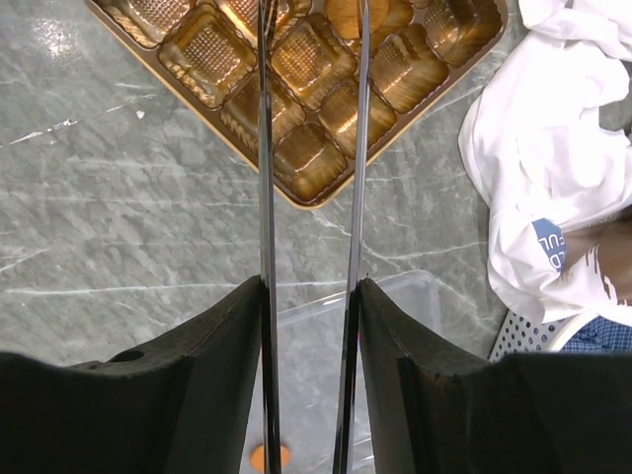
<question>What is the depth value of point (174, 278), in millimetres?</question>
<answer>323</answer>
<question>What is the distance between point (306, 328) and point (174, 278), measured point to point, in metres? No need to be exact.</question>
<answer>0.13</answer>
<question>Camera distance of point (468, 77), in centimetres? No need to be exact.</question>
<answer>31</answer>
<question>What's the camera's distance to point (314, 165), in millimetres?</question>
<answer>276</answer>
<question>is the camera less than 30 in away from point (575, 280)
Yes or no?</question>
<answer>Yes.</answer>
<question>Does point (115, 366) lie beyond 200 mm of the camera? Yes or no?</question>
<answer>No.</answer>
